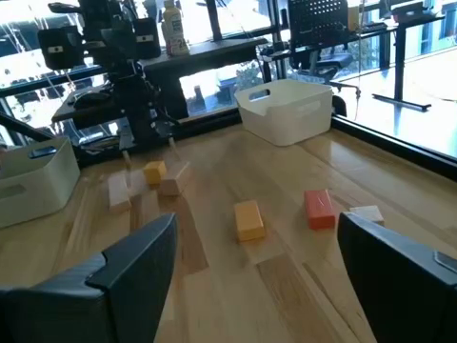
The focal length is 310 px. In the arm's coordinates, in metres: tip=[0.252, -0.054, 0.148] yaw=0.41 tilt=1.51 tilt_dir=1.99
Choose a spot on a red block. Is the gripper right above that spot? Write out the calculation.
Red block: pixel (319, 210)
Going straight down, the gripper lands: below the image
Offset right in the image ~ 0.066 m
Offset up in the image ~ 0.219 m
Image right, in the arm's axes = (cos(yaw), sin(yaw)) = (cos(0.41), sin(0.41)) = (0.917, 0.399)
Image up, in the arm's axes = (-sin(yaw), cos(yaw)) = (-0.399, 0.917)
Move = offset right * image right + offset up * image up = 0.066 * (0.917, 0.399) + 0.219 * (-0.399, 0.917) = (-0.027, 0.227) m
New position = tip + move = (0.252, -0.054) + (-0.027, 0.227) = (0.225, 0.173) m
Length of the move = sqrt((-0.027)**2 + 0.227**2) = 0.229 m
Lined up (within 0.02 m)? 0.229 >= 0.02, so no
